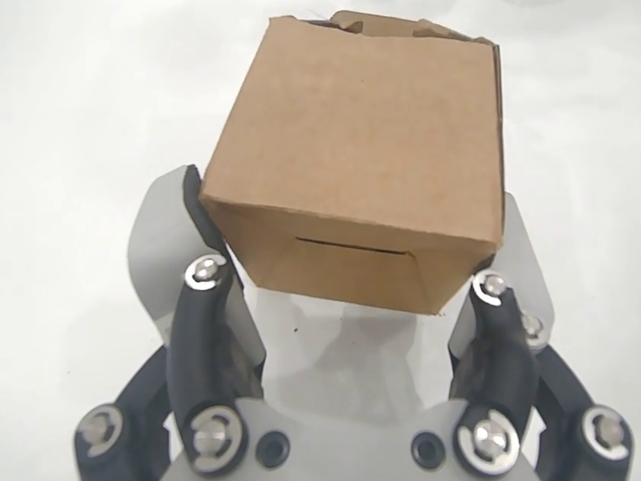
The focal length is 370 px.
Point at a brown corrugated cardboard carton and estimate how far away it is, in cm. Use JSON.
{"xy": [355, 171], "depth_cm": 9.2}
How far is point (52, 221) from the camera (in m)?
0.176
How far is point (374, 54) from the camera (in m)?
0.117
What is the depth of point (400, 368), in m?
0.150
